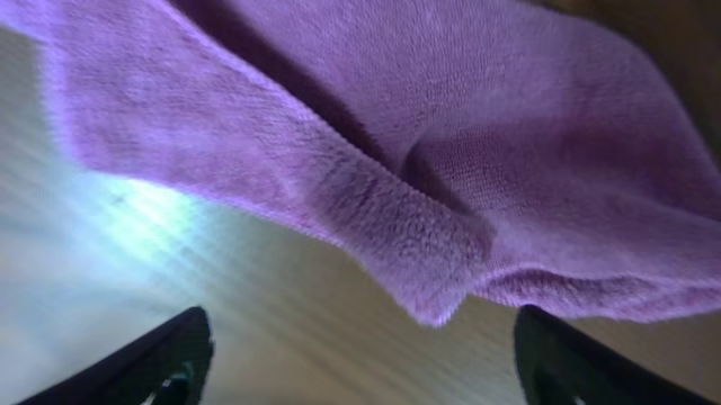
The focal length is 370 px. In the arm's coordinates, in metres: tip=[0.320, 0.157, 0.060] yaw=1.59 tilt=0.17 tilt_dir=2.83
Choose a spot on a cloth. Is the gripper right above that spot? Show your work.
Cloth: at (456, 134)
Where the gripper would land: (348, 238)
Error right in the image ≈ 0.043 m
Error up in the image ≈ 0.046 m
Image right, in the arm's axes = (cos(yaw), sin(yaw)) = (cos(1.59), sin(1.59)) = (-0.019, 1.000)
Image up, in the arm's axes = (-sin(yaw), cos(yaw)) = (-1.000, -0.019)
Move = error right × image right + error up × image up = 0.043 × (-0.019, 1.000) + 0.046 × (-1.000, -0.019) = (-0.047, 0.042) m
Goal = tip + move = (0.320, 0.157) + (-0.047, 0.042) = (0.273, 0.199) m
Distance to move = √((-0.047)² + 0.042²) = 0.063 m
Lined up (within 0.02 m)? 0.063 ≥ 0.02, so no
